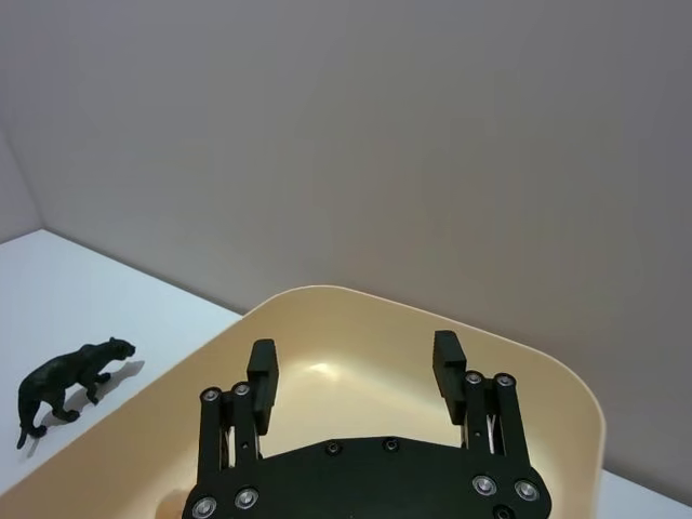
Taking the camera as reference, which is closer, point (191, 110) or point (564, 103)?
point (564, 103)

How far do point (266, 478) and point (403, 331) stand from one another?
0.744ft

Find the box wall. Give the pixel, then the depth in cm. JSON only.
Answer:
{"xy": [162, 438], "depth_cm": 28.7}

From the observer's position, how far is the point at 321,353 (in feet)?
1.241

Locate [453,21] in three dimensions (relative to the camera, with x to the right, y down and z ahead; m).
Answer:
(0.055, -0.120, 0.212)

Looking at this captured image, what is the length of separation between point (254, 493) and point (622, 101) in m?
0.213

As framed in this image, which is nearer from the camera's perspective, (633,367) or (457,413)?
(457,413)

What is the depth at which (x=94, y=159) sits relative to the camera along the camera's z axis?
0.487m

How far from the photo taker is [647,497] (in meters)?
0.266

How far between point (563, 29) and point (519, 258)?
0.122 m

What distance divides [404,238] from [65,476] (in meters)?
0.249

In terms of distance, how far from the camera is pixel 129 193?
481mm

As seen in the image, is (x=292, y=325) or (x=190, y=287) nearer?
(x=292, y=325)

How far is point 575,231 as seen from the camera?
0.748 feet

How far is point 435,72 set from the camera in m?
0.230

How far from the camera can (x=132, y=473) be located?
0.272 m

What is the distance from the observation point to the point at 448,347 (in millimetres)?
165

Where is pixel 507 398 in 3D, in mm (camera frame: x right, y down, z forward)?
(56, 48, 146)
